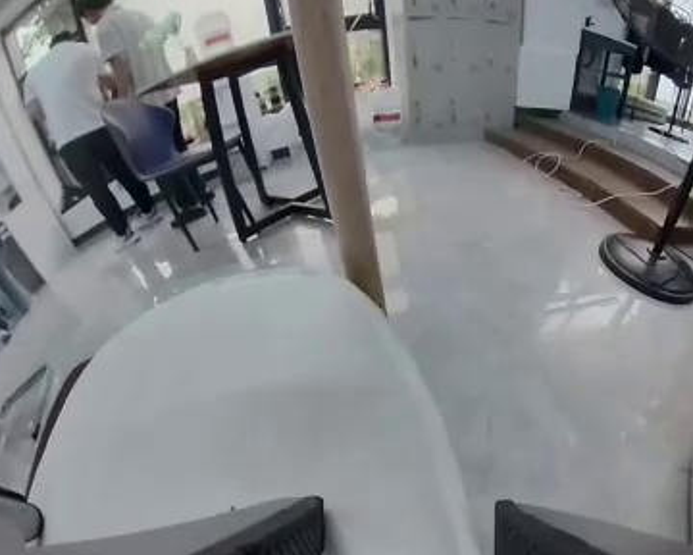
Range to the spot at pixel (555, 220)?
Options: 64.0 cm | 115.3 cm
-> 115.3 cm
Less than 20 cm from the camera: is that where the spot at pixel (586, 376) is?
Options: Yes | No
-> No
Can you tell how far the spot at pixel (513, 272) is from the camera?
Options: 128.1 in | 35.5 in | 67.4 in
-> 35.5 in
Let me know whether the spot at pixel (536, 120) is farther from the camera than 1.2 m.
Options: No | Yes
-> Yes
